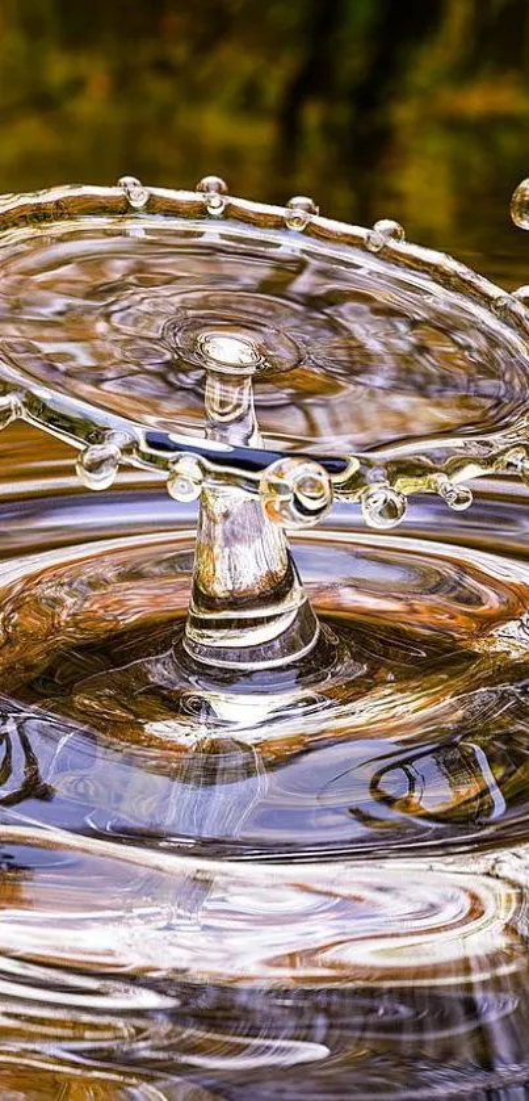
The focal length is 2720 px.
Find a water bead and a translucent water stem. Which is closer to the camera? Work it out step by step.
Water bead: at (296, 492), depth ≈ 13.1 cm
Translucent water stem: at (239, 536), depth ≈ 15.4 cm
Comparison: 13.1 < 15.4
Closer to the camera: water bead
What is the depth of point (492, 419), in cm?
14.8
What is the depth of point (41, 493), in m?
0.194
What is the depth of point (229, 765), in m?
0.146
